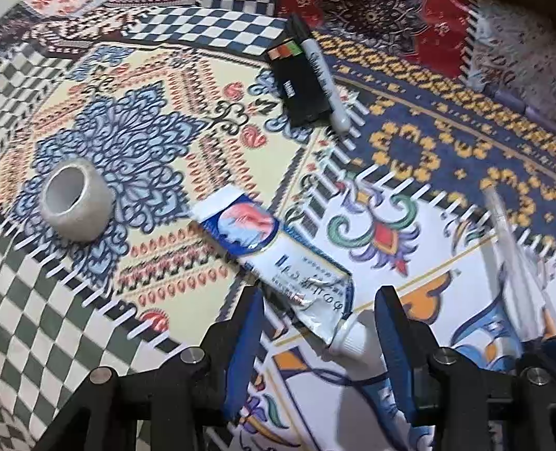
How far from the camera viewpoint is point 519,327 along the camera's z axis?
0.122 metres

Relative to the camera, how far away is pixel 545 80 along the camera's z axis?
205 mm

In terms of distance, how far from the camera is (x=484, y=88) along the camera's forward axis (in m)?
0.234

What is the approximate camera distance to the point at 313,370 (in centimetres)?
12.1

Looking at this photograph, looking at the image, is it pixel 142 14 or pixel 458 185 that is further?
pixel 142 14

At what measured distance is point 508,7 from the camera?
19.4 centimetres

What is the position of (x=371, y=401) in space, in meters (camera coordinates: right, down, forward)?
(0.037, 0.074, 0.114)

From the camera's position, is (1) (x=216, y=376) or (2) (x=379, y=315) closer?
(1) (x=216, y=376)

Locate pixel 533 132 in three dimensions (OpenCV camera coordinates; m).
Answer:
(0.195, -0.072, 0.179)

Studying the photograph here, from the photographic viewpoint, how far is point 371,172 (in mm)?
159

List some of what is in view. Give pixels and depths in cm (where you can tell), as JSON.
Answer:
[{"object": "tape roll", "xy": [76, 199]}, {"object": "crumpled tube", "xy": [277, 259], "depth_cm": 13.0}, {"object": "bedspread", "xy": [475, 140], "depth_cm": 17.1}]

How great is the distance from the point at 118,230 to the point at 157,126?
0.217 ft

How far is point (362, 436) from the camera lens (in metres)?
0.107

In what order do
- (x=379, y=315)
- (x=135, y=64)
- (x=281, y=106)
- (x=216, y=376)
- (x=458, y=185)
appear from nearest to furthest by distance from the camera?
1. (x=216, y=376)
2. (x=379, y=315)
3. (x=458, y=185)
4. (x=281, y=106)
5. (x=135, y=64)

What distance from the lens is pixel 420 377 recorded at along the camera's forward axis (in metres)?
0.069

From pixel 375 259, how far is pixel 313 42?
5.92 inches

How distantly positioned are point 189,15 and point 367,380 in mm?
297

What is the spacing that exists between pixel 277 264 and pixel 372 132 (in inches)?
3.81
